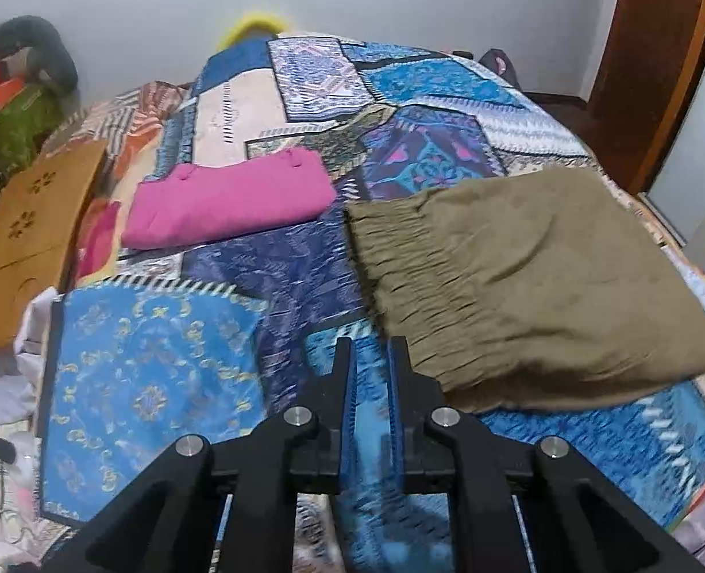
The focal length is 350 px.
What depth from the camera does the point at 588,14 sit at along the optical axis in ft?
4.398

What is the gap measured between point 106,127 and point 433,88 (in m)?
0.836

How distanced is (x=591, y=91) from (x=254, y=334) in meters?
2.635

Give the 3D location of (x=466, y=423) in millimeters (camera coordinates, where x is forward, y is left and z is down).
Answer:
(76, -26, 33)

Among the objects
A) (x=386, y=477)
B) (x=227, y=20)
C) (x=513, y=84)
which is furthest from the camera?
(x=513, y=84)

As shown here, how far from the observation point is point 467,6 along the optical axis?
129.4 cm

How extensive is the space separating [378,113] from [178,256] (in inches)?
13.83

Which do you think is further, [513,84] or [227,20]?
[513,84]

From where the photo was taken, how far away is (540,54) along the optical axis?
1580mm

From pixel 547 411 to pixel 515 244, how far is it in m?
0.113

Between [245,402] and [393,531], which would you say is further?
[245,402]

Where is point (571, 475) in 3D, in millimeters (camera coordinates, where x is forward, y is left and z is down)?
(56, -45, 41)

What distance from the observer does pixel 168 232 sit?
34.8 centimetres

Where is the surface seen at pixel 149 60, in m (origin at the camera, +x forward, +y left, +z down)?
(1.136, 0.930, -0.971)

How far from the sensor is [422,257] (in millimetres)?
224

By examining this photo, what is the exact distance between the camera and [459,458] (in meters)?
0.067

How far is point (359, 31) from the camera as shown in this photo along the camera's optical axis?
133.4 cm

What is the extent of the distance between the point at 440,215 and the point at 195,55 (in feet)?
5.102

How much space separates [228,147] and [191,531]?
571 millimetres

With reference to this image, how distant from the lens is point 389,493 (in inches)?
6.25

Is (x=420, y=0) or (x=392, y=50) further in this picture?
(x=420, y=0)

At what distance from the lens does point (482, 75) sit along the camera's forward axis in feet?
1.948

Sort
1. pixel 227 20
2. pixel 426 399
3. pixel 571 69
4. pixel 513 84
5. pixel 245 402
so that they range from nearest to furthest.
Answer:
pixel 426 399, pixel 245 402, pixel 227 20, pixel 513 84, pixel 571 69
